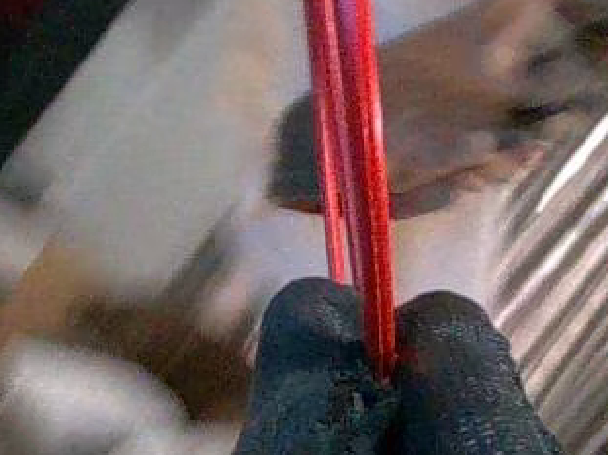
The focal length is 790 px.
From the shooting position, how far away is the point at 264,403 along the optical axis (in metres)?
0.075

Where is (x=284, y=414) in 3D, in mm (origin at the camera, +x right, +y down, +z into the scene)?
(-2, 17, 71)

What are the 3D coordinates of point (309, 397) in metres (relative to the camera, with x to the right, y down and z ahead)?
(0.001, 0.016, 0.073)

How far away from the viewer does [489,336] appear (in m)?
0.084

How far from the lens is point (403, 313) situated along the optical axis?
0.301 feet

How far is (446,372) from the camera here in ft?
0.247

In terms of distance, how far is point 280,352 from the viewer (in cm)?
8.5

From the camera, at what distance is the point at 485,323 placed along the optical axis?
88 millimetres

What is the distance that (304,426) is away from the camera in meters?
0.068

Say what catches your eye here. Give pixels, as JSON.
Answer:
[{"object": "red hanger", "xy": [341, 120]}]

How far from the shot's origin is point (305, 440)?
0.217ft
